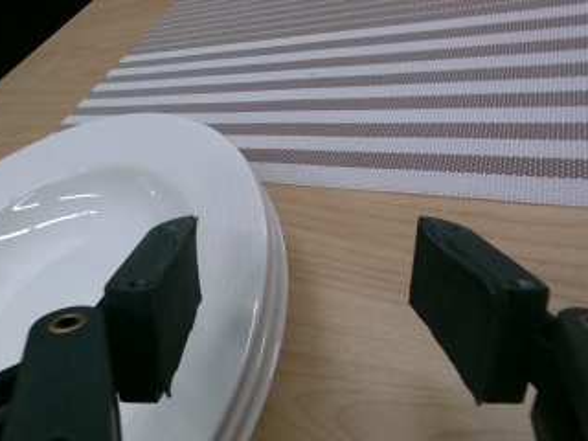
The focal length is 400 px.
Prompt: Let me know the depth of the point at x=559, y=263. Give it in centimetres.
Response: about 14.9 centimetres

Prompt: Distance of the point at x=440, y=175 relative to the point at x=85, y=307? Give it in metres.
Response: about 0.163 metres

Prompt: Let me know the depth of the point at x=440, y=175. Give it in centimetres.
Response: about 18.8 centimetres

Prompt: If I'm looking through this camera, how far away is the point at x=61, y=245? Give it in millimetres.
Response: about 197 millimetres

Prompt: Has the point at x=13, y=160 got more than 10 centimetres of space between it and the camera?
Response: yep

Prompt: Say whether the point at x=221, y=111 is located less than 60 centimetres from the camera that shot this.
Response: yep

